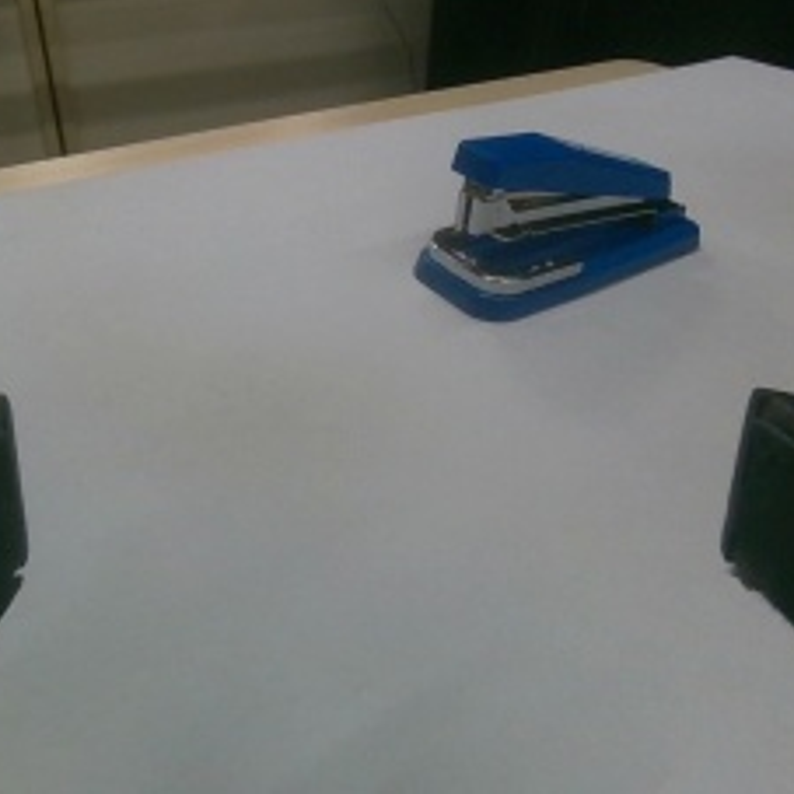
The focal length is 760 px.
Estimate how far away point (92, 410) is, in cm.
25.6
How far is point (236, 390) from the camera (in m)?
0.265
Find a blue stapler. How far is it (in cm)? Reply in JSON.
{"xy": [571, 222], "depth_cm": 31.9}
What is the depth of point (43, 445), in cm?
24.2
